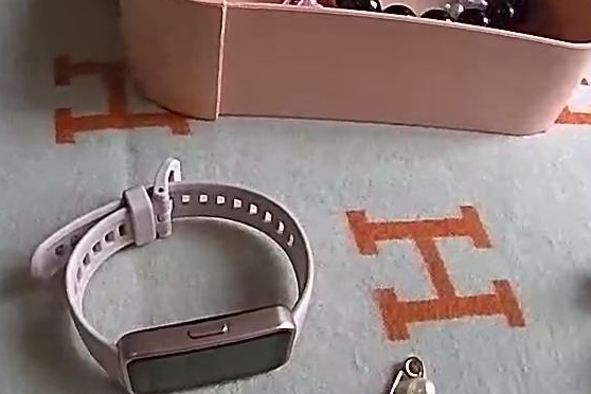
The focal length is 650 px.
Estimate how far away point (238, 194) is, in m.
0.18
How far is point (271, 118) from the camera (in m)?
0.22
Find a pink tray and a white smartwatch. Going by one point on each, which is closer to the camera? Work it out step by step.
Pink tray: pixel (228, 55), depth ≈ 19.3 cm
White smartwatch: pixel (251, 342), depth ≈ 15.3 cm
Comparison: 15.3 < 19.3
Answer: white smartwatch
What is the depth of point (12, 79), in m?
0.22
